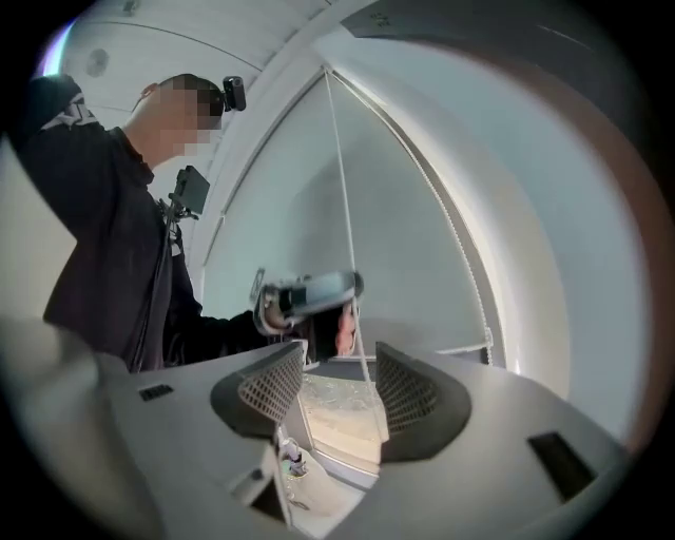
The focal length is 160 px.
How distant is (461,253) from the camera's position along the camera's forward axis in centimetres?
28.8

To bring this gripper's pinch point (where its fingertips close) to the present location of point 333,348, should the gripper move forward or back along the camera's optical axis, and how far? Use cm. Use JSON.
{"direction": "forward", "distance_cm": 9.3}

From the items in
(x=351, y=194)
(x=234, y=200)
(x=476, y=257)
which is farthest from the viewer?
(x=234, y=200)

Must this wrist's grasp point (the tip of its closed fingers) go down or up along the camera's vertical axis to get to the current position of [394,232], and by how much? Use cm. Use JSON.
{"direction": "up", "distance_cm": 14.4}

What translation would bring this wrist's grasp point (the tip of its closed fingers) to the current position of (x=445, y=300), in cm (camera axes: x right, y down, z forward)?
(24.2, 1.9, 20.0)

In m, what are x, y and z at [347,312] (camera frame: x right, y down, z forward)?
(0.011, 0.054, 0.185)

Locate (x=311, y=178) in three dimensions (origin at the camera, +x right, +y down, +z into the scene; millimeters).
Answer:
(-117, -391, 646)

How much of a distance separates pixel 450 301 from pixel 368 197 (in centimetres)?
36.0

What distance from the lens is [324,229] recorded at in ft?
1.864

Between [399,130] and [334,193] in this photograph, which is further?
[334,193]

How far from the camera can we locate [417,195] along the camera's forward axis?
1.186 ft

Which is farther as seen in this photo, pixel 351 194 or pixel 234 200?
pixel 234 200

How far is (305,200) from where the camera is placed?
658mm

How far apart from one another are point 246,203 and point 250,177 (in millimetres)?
252

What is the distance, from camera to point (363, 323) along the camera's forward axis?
435 millimetres

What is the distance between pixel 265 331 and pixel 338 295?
12.3cm

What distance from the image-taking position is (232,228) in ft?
4.404

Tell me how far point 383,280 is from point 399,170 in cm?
31.4

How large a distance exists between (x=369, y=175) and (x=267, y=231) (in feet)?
2.097

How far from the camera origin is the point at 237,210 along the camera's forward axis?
130.1cm

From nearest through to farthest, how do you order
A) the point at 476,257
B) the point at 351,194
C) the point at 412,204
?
1. the point at 476,257
2. the point at 412,204
3. the point at 351,194

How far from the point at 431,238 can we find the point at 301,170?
682 millimetres

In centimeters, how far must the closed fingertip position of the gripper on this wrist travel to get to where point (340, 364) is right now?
44.9

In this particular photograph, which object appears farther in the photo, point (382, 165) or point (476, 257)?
point (382, 165)

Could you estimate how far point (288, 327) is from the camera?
0.661 feet

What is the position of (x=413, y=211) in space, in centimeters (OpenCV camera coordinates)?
(19.1, -14.1, 36.8)

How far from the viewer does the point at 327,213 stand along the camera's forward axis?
56.6 centimetres
